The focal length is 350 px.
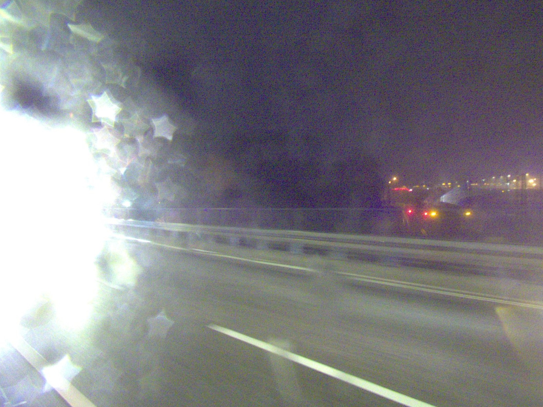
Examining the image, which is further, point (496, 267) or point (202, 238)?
point (202, 238)

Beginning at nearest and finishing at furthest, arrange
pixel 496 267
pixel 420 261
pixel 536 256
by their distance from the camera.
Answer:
pixel 536 256, pixel 496 267, pixel 420 261

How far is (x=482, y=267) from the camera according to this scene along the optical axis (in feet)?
22.2

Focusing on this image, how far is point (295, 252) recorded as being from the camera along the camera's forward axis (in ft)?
30.4

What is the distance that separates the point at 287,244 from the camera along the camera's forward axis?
10.8 metres

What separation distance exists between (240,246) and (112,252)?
409cm

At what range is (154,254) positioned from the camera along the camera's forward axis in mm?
10564

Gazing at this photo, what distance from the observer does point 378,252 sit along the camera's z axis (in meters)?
8.75

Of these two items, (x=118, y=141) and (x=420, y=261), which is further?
(x=118, y=141)

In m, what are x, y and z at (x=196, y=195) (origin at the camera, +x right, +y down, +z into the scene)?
(-8.46, -0.89, 38.74)

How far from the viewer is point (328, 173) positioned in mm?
66979

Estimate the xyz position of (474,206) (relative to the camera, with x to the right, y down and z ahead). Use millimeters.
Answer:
(5028, 79, 8688)

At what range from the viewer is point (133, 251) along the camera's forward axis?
11328mm

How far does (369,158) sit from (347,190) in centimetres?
3166

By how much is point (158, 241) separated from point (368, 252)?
8493 mm

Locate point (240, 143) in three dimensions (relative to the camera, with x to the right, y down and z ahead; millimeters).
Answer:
(-5228, -9669, 57381)

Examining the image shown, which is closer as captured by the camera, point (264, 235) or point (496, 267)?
point (496, 267)

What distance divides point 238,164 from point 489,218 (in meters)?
55.2

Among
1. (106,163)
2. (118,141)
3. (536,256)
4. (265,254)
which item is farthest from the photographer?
(118,141)

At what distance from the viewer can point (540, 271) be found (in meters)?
6.30

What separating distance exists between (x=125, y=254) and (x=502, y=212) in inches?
406

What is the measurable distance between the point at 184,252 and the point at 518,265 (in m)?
8.67

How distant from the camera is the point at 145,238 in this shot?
1511 centimetres
